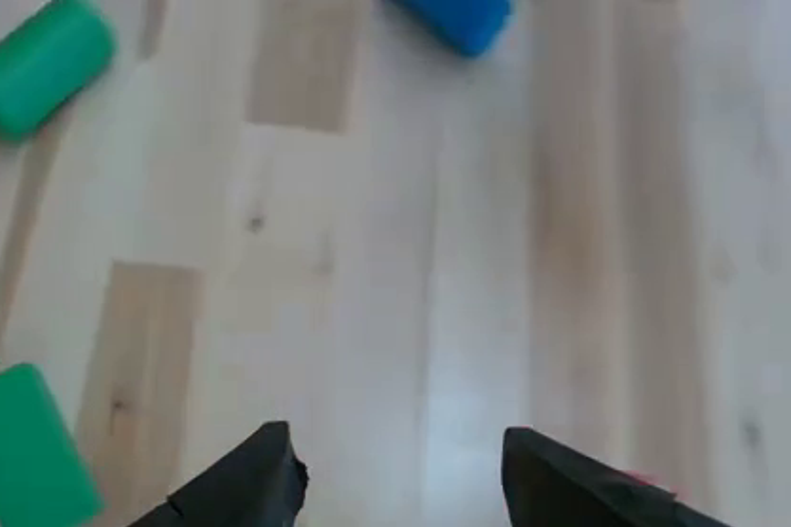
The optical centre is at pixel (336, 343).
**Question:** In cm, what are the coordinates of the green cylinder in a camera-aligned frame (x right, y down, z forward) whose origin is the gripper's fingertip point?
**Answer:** (-12.7, -13.4, 13.7)

